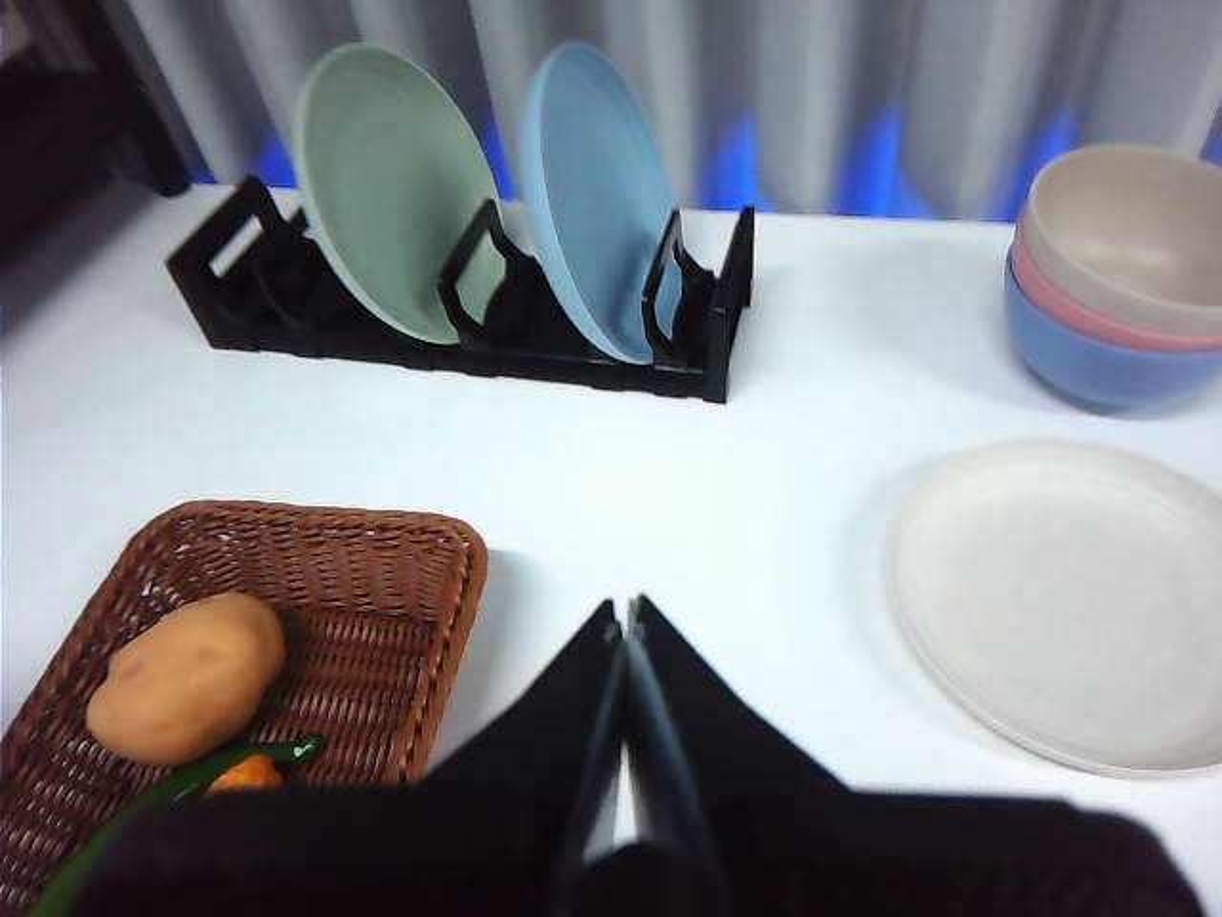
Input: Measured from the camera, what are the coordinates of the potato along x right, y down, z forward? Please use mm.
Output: (-195, 102, 383)
